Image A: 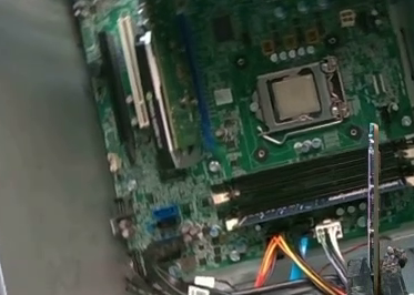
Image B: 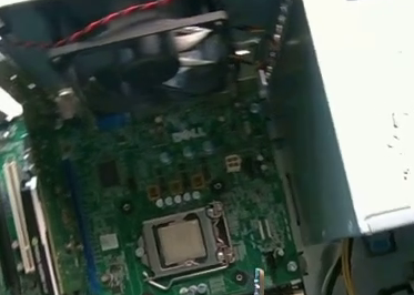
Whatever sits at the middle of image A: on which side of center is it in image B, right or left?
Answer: left
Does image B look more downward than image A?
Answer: no
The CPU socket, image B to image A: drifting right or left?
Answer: right
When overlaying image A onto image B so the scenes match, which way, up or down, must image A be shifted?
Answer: down
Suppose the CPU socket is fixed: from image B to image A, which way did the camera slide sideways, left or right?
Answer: left
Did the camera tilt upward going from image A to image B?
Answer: yes
